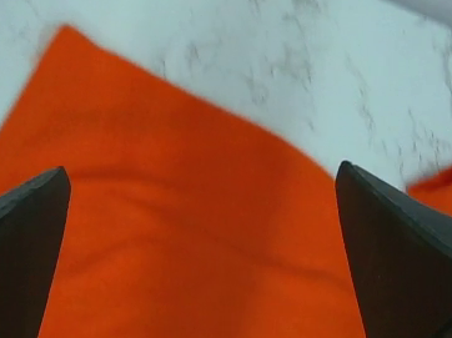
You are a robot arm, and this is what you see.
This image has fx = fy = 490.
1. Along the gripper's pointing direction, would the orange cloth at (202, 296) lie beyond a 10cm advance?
nope
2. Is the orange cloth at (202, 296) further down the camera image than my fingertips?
yep
